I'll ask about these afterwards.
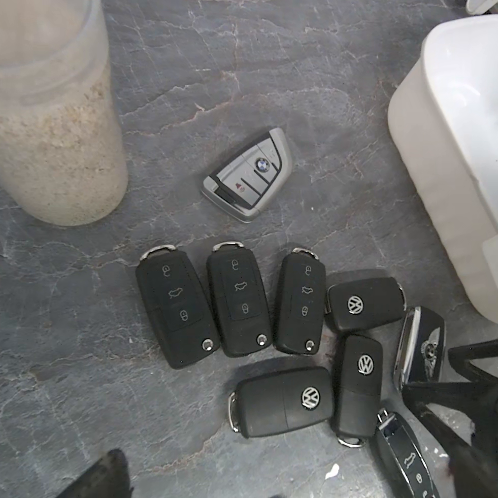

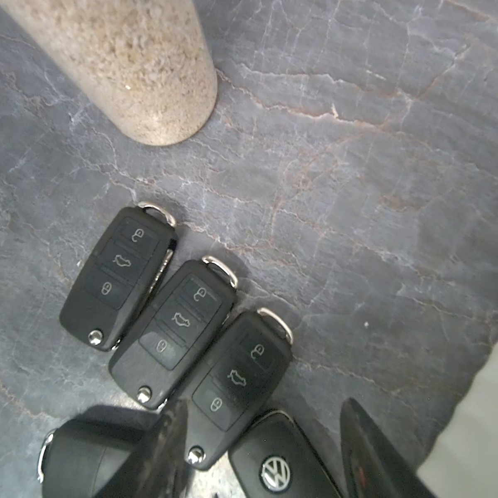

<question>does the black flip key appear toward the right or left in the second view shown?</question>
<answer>left</answer>
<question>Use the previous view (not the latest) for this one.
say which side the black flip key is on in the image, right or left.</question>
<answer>right</answer>
